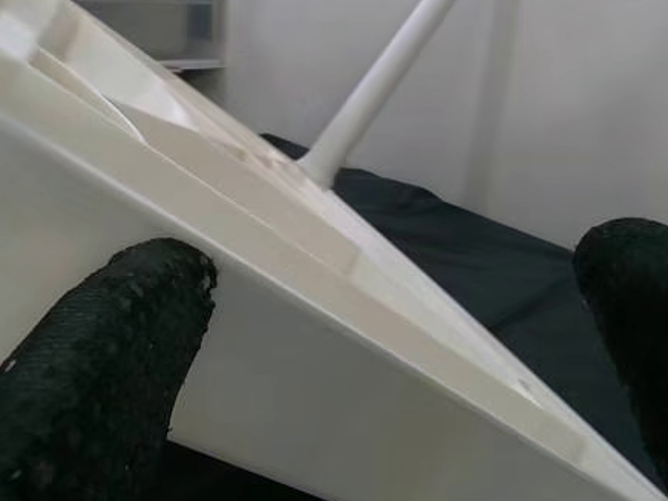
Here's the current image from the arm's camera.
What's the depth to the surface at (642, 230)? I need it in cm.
approximately 9.0 cm
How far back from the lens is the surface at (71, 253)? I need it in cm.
approximately 9.6 cm
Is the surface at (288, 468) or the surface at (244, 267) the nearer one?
the surface at (244, 267)
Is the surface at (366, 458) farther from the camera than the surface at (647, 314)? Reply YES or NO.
YES
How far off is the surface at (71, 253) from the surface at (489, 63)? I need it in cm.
approximately 62.4 cm
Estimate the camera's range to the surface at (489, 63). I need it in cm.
approximately 65.0 cm
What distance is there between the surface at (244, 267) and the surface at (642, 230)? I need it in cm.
approximately 6.1 cm
